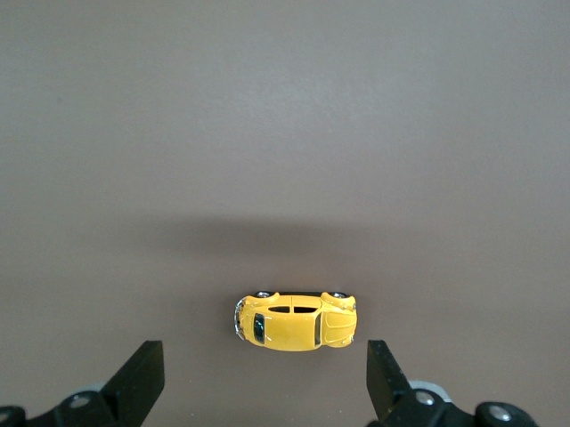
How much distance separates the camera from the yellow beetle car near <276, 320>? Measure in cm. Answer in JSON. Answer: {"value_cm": 28.9}
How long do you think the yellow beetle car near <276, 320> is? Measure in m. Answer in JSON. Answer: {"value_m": 0.110}
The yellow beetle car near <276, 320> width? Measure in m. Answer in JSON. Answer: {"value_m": 0.050}
